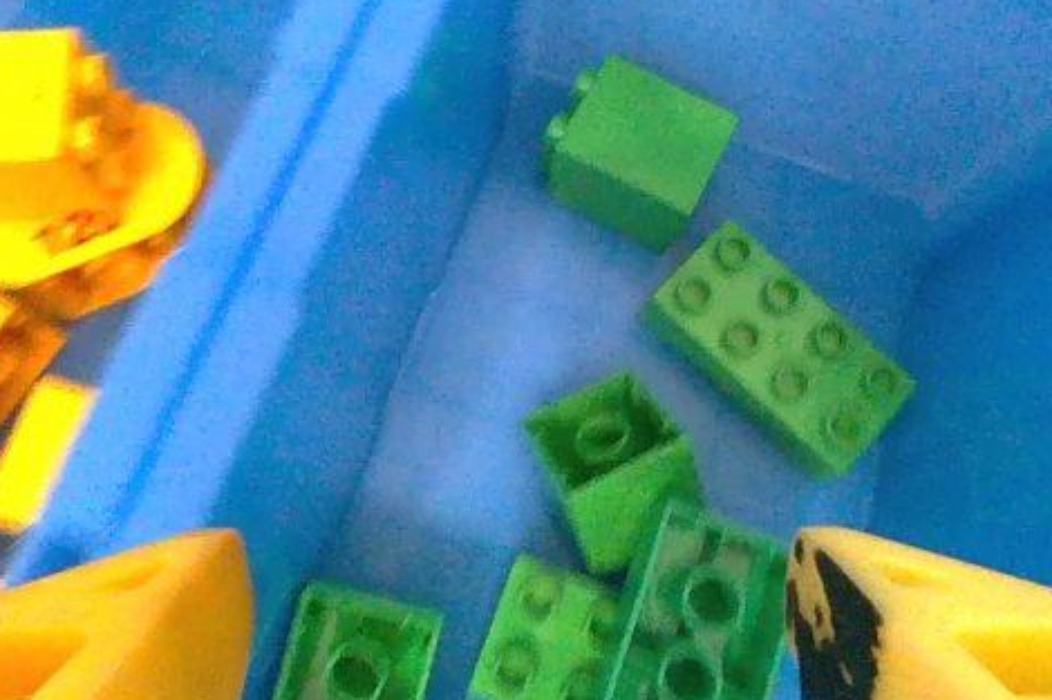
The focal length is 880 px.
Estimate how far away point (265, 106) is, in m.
0.138
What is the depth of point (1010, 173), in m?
0.204
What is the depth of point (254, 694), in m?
0.186
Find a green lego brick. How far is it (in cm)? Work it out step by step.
Position in the image: (632, 157)
Endpoints: (561, 115), (703, 186)
Apparent size = sqrt((703 - 561)**2 + (186 - 115)**2) = 159 px
Real size ~ 4.1 cm
Distance from the camera = focal length * real size / apparent size = 880 * 4.1 / 159 = 22.7 cm
